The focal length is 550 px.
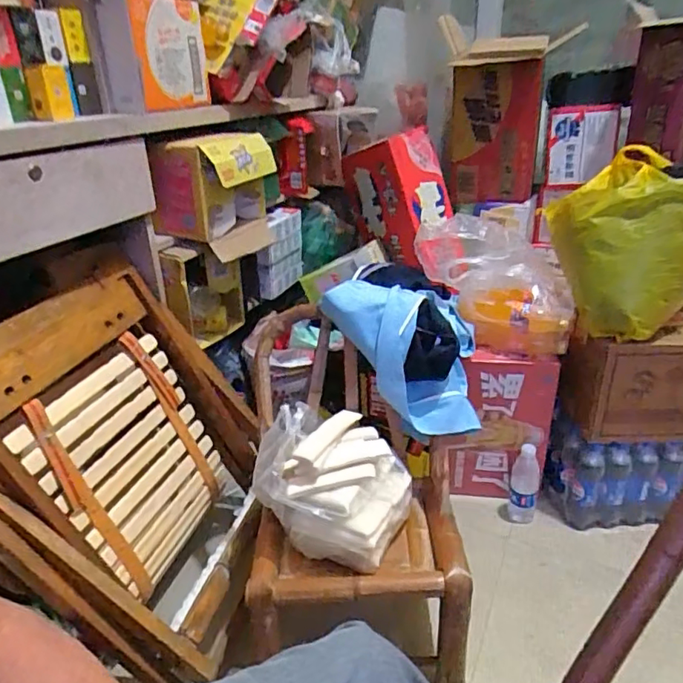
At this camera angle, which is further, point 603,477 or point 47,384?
point 603,477

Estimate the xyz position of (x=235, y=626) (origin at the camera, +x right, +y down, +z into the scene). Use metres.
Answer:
(-0.177, 0.476, 0.912)

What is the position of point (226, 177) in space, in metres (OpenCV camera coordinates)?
(-0.248, -0.354, 1.179)

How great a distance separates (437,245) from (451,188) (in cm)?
35.1

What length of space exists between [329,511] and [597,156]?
1.180m

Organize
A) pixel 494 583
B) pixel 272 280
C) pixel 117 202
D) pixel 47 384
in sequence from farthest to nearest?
pixel 272 280 → pixel 494 583 → pixel 117 202 → pixel 47 384

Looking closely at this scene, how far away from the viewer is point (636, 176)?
1.056m

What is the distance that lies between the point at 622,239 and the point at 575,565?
0.704 meters

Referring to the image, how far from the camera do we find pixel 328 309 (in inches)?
39.25

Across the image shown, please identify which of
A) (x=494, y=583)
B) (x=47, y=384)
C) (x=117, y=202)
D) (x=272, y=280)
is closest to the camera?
(x=47, y=384)

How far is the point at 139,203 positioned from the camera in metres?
1.095

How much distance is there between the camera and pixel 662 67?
1246 millimetres

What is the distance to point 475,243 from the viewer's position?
132.4 cm

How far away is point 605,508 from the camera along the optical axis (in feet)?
4.120

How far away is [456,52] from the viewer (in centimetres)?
148.6

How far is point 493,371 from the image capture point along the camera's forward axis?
3.968 ft

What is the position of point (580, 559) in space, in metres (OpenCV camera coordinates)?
(0.528, 0.482, 1.206)

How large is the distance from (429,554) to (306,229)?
1.093 metres

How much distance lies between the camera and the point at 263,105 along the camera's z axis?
1.364m

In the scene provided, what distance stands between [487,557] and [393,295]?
0.657 meters

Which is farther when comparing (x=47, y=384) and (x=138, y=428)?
(x=138, y=428)

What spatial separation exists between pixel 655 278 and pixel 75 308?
109.7 centimetres

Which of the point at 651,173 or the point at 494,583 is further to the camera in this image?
the point at 494,583
